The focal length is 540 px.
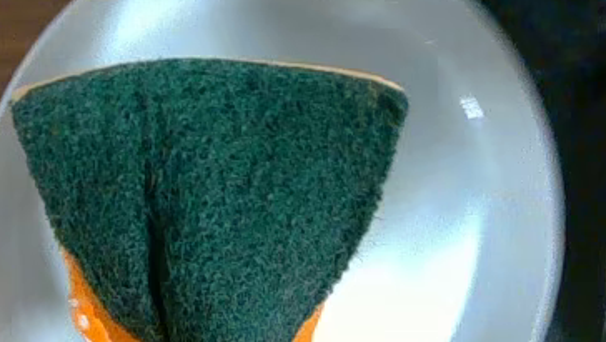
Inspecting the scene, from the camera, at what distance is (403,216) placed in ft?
0.643

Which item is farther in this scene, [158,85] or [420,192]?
[420,192]

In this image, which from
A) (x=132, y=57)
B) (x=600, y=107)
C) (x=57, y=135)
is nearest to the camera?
(x=57, y=135)

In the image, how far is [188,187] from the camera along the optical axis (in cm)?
8.3

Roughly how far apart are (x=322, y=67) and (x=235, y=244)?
0.389 feet

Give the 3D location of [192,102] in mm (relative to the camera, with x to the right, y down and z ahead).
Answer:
(-18, -11, 86)

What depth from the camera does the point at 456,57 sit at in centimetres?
19.2

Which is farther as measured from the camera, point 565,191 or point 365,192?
point 565,191

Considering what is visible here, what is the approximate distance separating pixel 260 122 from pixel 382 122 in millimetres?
21

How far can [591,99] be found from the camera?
0.759 ft

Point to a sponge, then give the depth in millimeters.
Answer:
(210, 239), 83 millimeters

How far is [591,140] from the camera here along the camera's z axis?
0.230m

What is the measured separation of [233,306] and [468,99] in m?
0.138

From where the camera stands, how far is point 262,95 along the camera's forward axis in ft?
0.295

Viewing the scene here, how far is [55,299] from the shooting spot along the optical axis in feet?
0.497

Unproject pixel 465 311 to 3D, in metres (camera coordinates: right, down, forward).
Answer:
(0.057, 0.050, 0.199)

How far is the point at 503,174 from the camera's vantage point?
0.198 m
